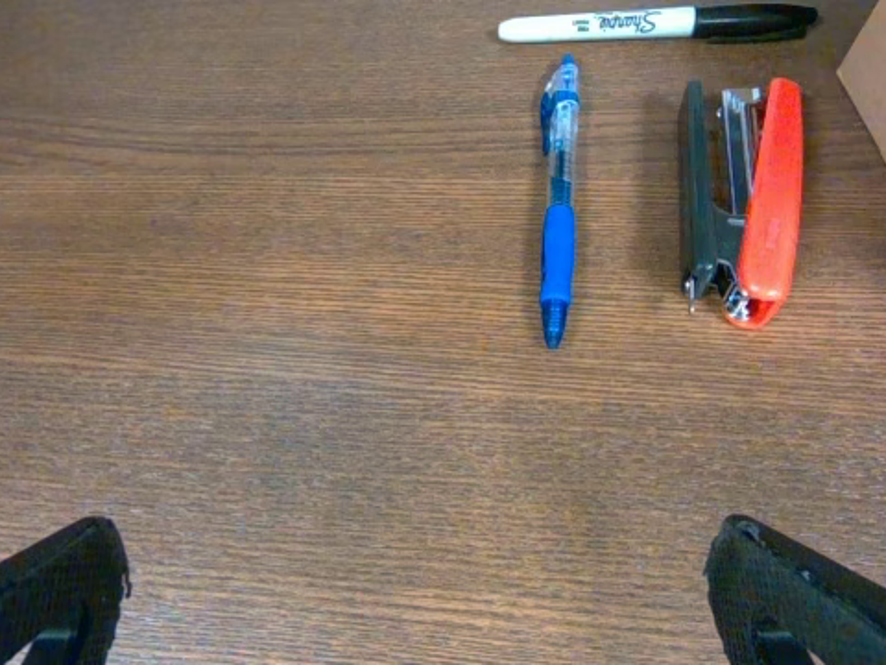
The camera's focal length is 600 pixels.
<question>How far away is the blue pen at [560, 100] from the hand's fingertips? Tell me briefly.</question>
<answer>Around 21.2 cm, I'd say.</answer>
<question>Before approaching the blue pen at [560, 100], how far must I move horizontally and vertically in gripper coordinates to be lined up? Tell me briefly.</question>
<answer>Go 5.7 cm right and 5.0 cm up.</answer>
